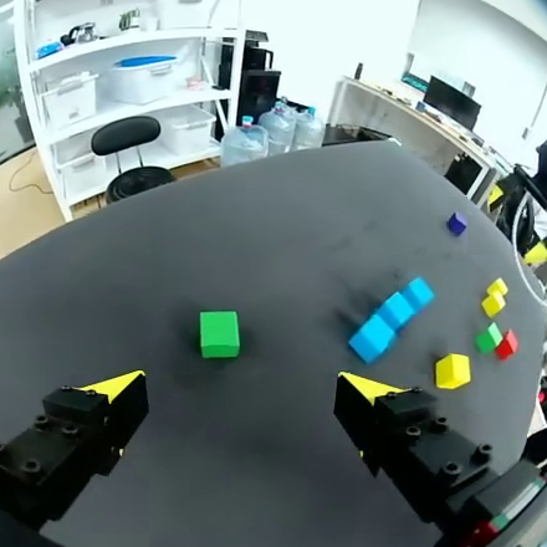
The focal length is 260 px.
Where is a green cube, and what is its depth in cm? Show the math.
Location: (219, 325)
Opposite edges: (200, 334), (239, 334)
Apparent size = 239 - 200 = 39 px
Real size: about 3.1 cm
Depth = focal length * real size / apparent size = 260 * 3.1 / 39 = 20.7 cm
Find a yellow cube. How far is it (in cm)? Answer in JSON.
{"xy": [454, 371], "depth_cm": 19.5}
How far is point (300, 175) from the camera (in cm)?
41.2
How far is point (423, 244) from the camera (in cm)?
35.1
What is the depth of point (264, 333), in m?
0.24
